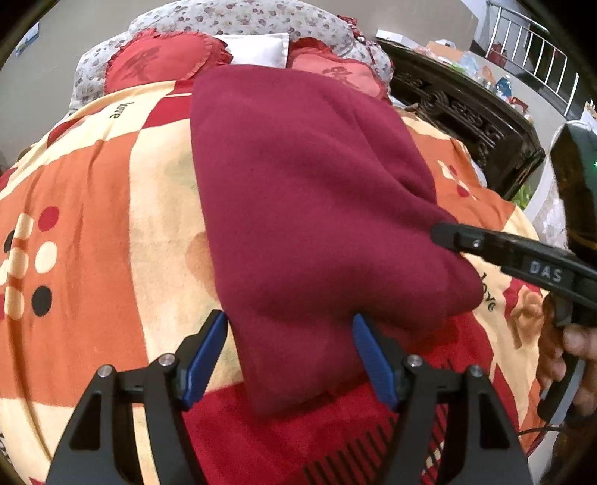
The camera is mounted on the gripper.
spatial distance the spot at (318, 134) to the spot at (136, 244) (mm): 155
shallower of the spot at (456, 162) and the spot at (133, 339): spot at (133, 339)
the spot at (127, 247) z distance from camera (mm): 148
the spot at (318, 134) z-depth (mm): 128
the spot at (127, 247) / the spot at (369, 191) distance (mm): 180
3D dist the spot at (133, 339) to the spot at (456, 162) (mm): 607
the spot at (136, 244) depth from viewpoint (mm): 151
